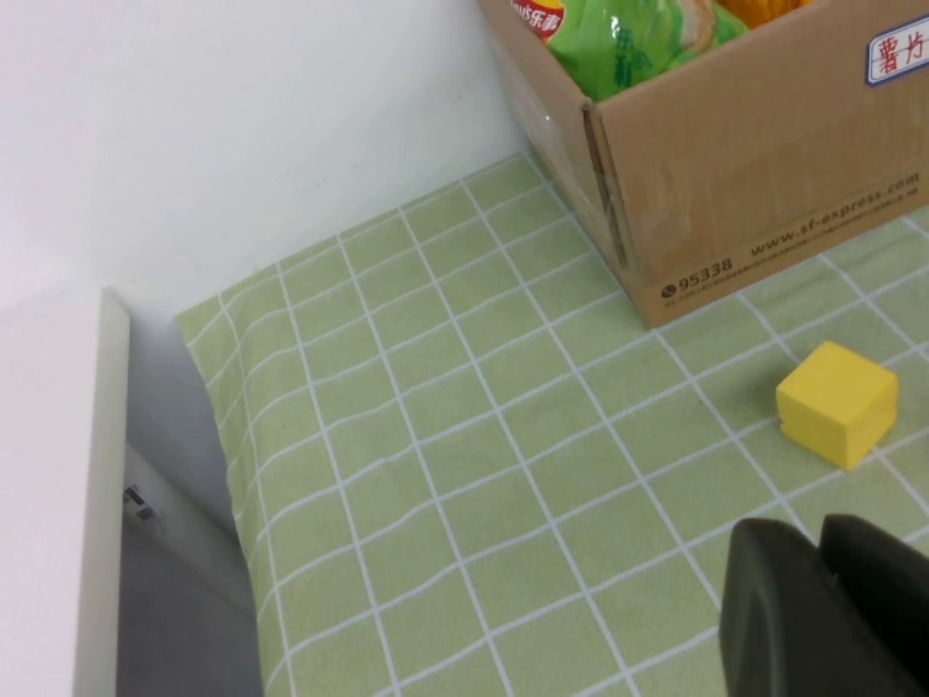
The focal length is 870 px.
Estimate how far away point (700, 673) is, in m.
0.365
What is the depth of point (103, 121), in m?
0.556
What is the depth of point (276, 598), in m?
0.458
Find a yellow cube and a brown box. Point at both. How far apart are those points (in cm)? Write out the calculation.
Yellow cube: pixel (836, 402), depth ≈ 38.5 cm
Brown box: pixel (730, 167), depth ≈ 41.6 cm
Offset in the image plane ≈ 11.5 cm
Depth offset = 41.6 - 38.5 = 3.1 cm
Total distance = √(offset in the image plane² + depth offset²) = √(11.5² + 3.1²) = 11.9 cm
